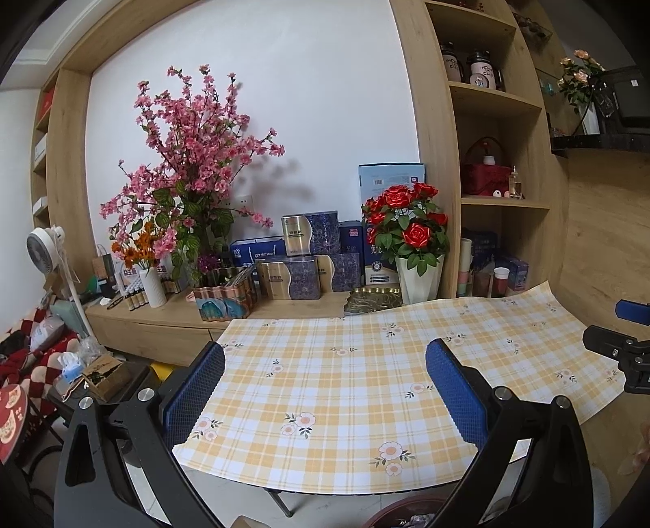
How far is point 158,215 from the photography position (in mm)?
858

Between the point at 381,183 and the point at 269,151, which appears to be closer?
the point at 269,151

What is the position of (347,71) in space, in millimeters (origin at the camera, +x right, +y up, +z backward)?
(108, 879, -848)

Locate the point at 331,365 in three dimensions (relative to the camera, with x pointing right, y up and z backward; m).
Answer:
(0.021, -0.229, -0.569)

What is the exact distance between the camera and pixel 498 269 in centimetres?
78.6

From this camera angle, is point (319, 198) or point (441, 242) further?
point (319, 198)

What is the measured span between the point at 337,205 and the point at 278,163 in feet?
1.07

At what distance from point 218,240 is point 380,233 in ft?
2.58

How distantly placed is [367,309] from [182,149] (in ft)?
3.00

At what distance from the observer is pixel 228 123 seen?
94.8 cm

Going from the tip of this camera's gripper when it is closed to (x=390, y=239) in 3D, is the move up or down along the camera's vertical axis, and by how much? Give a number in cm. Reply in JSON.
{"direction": "up", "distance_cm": 12.6}

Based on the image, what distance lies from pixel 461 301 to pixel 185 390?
85.8 centimetres

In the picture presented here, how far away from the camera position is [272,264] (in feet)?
3.17

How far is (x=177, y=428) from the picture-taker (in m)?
0.06

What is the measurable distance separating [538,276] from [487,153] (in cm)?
54.8

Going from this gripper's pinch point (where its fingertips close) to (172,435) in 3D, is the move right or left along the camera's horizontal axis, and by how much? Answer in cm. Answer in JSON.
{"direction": "left", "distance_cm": 4.9}

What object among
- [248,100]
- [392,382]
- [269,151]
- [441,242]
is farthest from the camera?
[248,100]

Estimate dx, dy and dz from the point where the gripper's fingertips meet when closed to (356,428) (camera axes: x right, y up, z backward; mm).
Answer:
(62, -255, -257)

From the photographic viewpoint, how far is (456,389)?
0.08 metres

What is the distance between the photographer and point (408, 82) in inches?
32.81

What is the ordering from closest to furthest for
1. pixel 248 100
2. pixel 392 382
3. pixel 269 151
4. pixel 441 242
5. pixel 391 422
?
pixel 391 422 < pixel 392 382 < pixel 441 242 < pixel 269 151 < pixel 248 100

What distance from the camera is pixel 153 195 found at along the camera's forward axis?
78.7 cm

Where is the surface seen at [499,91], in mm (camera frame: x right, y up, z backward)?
(577, 584, -501)

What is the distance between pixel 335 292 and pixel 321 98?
0.85 m

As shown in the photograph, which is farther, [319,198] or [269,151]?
[319,198]

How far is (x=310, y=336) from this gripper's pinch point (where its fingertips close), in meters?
0.59

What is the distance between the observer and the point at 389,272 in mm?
1032
